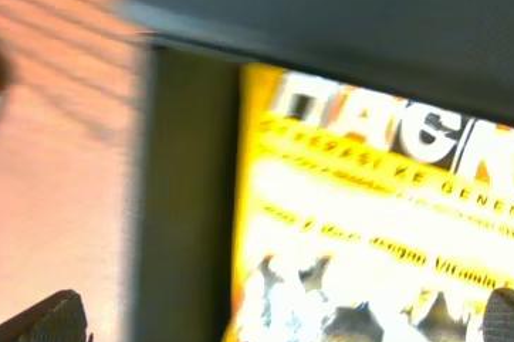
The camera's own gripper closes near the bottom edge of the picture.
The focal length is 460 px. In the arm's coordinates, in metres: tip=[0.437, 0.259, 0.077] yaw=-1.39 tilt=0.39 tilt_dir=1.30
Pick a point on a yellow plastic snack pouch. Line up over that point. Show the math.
Yellow plastic snack pouch: pixel (416, 206)
Where the gripper would land: (336, 228)
Gap right in the picture ≈ 0.023 m
Gap up in the picture ≈ 0.011 m
Picture right, in the arm's axes = (cos(yaw), sin(yaw)) = (cos(-1.39), sin(-1.39)) = (0.180, -0.984)
Picture up, in the arm's axes = (-sin(yaw), cos(yaw)) = (0.984, 0.180)
Move = gap right * picture right + gap up * picture up = 0.023 * (0.180, -0.984) + 0.011 * (0.984, 0.180) = (0.015, -0.021) m
Target = tip + move = (0.437, 0.259) + (0.015, -0.021) = (0.452, 0.238) m
Length of the move = sqrt(0.015^2 + (-0.021)^2) = 0.026 m
Lined up to begin with (within 0.02 m)? 0.026 >= 0.02, so no
